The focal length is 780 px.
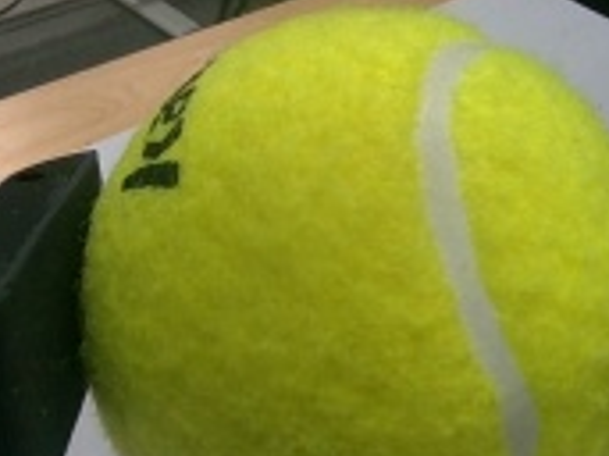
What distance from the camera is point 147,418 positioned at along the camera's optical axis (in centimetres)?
8.3

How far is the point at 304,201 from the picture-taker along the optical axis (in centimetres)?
7.4

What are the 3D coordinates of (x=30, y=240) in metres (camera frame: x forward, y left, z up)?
(0.085, 0.030, -0.001)

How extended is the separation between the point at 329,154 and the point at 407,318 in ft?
0.057

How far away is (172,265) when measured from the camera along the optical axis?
7.9 cm

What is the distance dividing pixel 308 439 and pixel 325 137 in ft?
0.097

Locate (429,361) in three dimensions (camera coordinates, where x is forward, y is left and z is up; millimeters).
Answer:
(72, -12, -13)

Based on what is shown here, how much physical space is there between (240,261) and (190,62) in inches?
19.49

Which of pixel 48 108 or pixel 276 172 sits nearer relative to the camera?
pixel 276 172

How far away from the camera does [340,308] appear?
0.072m

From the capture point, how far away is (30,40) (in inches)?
75.49

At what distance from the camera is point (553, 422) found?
75 millimetres

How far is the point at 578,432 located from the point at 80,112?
461 millimetres

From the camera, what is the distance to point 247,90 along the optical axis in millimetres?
82

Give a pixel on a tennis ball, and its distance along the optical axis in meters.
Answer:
(375,304), 0.072 meters

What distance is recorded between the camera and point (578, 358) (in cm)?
7.5

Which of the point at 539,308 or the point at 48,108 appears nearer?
the point at 539,308
